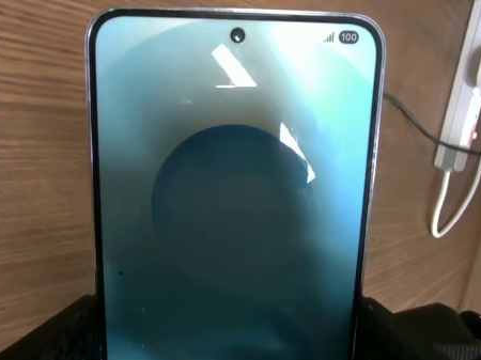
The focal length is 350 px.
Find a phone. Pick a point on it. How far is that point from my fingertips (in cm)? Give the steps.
Where the fingertips would meet: pixel (224, 316), depth ≈ 9.5 cm
Phone: pixel (235, 91), depth ≈ 7.7 cm
Ahead = object depth − fingertip depth = 7.7 − 9.5 = -1.8 cm
Right of the fingertips ≈ 0.3 cm
Down from the fingertips ≈ -5.7 cm
Distance = √(ahead² + right² + down²) = √((-1.8)² + 0.3² + (-5.7)²) = 6.0 cm
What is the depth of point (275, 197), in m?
0.08
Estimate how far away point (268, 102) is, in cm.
7.8
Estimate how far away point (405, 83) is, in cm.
33.2
